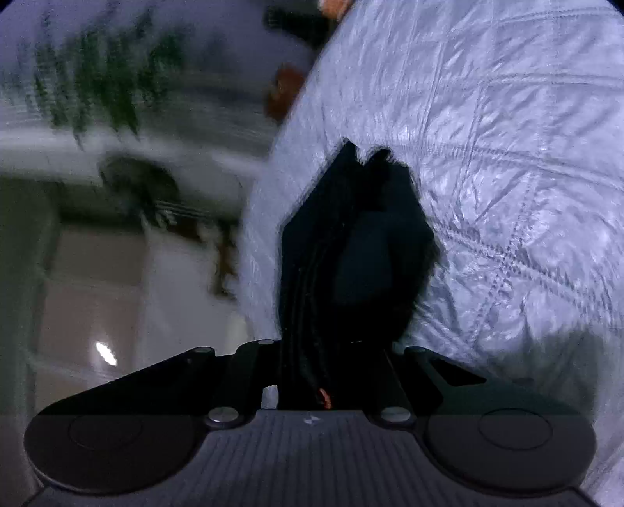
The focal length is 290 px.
The z-distance from the camera to the spot at 106,355 is 1984 millimetres.
The spot at 109,425 is at a depth of 44 millimetres.
The spot at 231,31 lies at roughly 971 millimetres from the camera.
